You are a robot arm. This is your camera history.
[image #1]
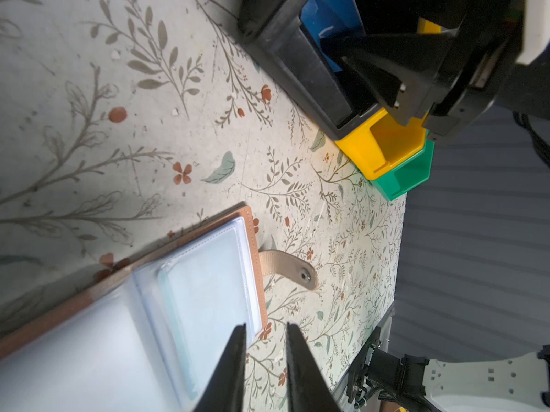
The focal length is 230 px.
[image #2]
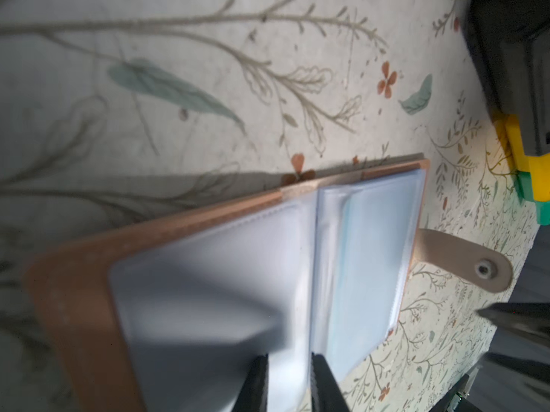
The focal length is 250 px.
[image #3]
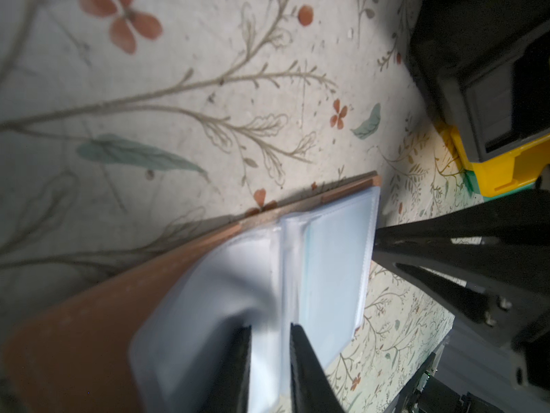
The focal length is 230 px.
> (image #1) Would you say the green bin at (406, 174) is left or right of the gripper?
right
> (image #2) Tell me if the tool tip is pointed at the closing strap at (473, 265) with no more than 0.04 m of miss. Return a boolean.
false
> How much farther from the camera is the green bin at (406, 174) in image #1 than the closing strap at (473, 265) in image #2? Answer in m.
0.243 m
